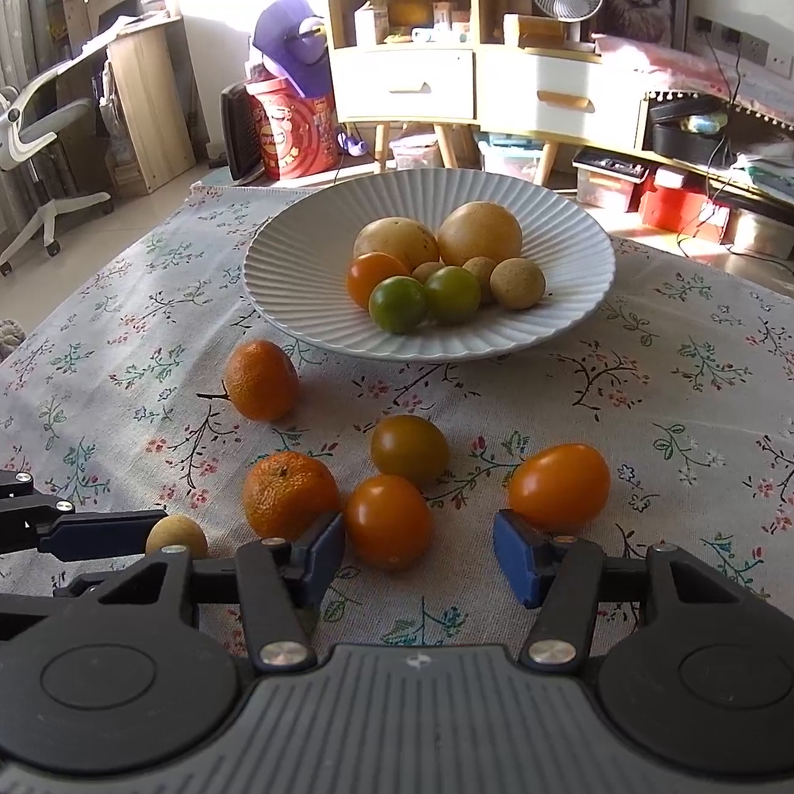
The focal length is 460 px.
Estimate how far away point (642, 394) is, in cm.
20.6
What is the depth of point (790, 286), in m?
0.804
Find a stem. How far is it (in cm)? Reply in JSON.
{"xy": [212, 396], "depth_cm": 21.7}
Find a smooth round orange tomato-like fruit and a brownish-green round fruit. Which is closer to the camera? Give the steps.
Smooth round orange tomato-like fruit: pixel (388, 520), depth ≈ 15.1 cm
Brownish-green round fruit: pixel (410, 451), depth ≈ 17.1 cm
Compare the depths: 15.1 < 17.1
Closer to the camera: smooth round orange tomato-like fruit
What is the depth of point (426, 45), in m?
0.798
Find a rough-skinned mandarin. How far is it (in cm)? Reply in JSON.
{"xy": [290, 501], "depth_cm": 15.3}
